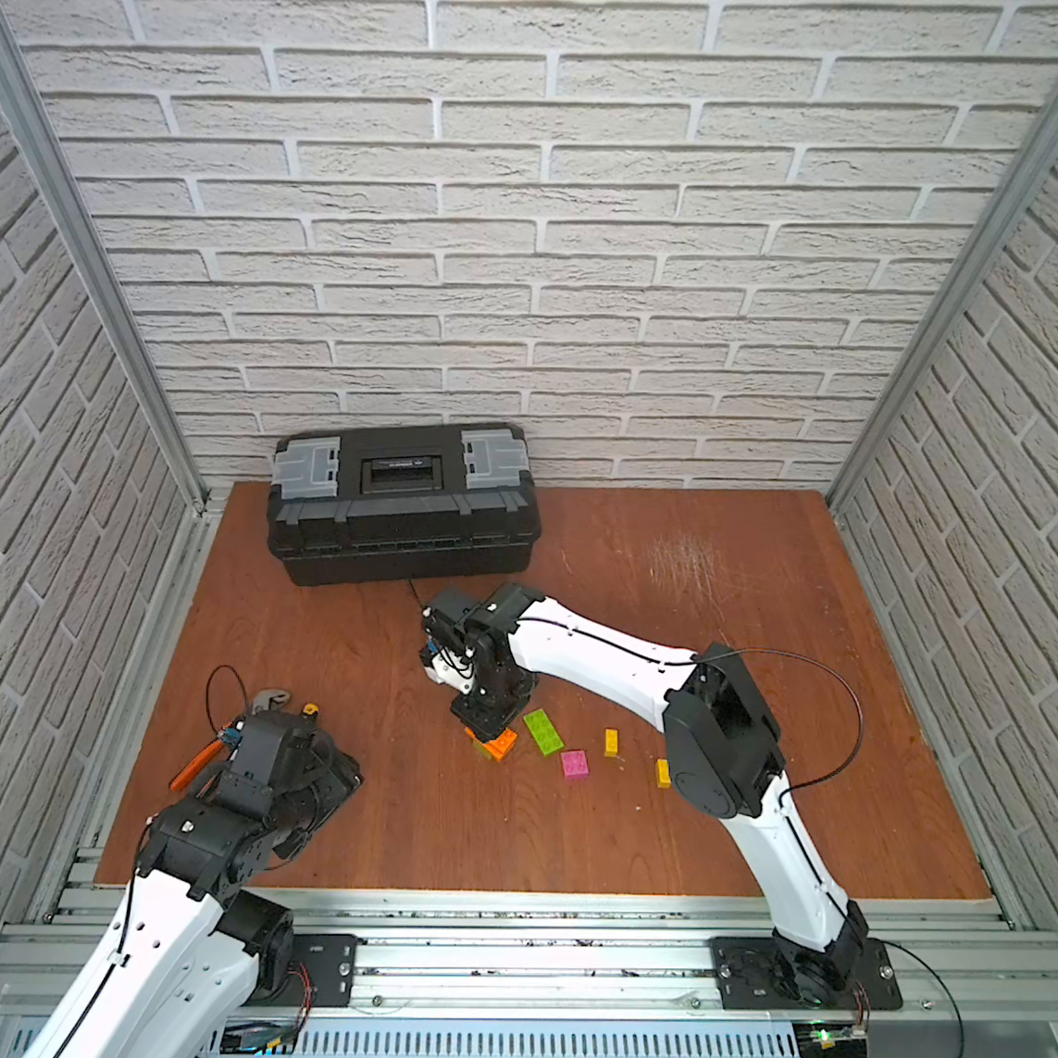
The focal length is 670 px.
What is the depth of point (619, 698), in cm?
60.6
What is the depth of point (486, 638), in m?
0.68
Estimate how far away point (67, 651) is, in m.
0.89
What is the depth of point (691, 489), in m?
1.26
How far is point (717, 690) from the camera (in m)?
0.60
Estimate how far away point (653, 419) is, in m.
1.15
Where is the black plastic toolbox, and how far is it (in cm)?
(393, 506), 97.9 cm
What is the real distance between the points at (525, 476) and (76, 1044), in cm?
79.7
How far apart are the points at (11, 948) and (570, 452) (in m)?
1.04
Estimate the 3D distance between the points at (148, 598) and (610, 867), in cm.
83.3
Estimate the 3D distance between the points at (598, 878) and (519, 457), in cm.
60.2
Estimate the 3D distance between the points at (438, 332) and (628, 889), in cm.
81.5
